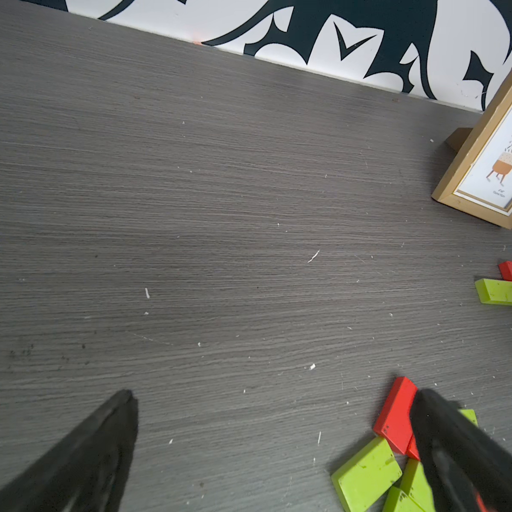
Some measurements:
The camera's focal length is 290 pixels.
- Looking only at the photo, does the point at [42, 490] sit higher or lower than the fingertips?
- Lower.
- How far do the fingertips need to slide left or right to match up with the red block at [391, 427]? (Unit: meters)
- Right by 0.116m.
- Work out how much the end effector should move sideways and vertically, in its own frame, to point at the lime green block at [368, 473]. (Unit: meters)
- Right by 0.087m and down by 0.192m.
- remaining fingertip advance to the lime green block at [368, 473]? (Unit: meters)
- 0.076m.
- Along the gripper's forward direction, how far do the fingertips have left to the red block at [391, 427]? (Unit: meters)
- 0.107m.
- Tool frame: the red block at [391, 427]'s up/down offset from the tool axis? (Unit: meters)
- Down by 0.179m.
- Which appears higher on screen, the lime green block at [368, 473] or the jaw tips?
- The jaw tips.
